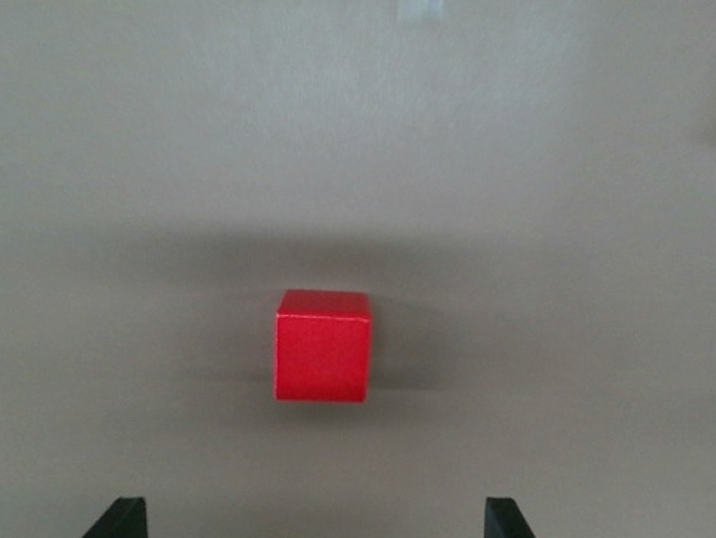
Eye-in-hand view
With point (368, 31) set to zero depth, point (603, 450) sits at 5.7cm.
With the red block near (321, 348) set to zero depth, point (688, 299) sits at 5.0cm.
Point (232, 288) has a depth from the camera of 33.0cm.
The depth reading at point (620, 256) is 33.4cm.
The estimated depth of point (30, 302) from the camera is 32.7cm.
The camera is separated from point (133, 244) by 32.2cm.
